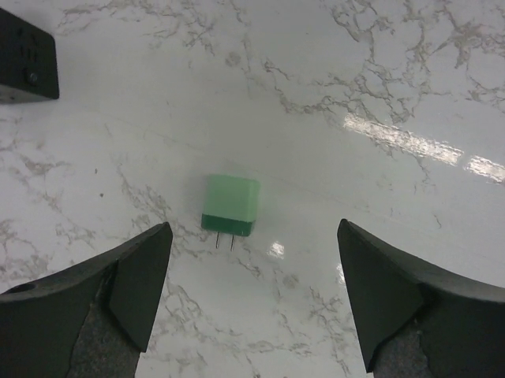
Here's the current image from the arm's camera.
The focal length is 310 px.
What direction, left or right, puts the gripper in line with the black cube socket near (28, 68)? left
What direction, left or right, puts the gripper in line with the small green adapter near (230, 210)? left
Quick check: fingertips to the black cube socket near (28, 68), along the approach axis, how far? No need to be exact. 6 inches
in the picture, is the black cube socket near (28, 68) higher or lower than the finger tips higher
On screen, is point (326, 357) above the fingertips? no
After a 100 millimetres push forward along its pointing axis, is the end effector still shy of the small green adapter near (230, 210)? no
